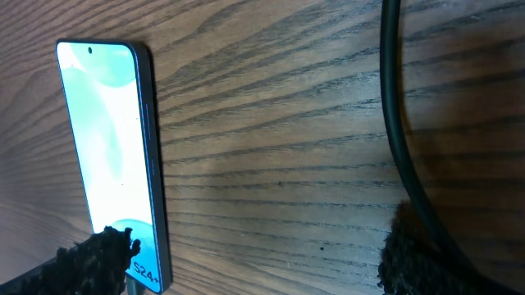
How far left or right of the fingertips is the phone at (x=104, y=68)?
3.2 in left
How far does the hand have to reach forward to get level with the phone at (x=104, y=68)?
Approx. 2.7 in
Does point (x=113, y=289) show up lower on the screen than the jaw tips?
Yes
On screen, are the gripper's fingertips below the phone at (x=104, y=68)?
Yes
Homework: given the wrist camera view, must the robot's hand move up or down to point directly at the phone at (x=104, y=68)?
Up
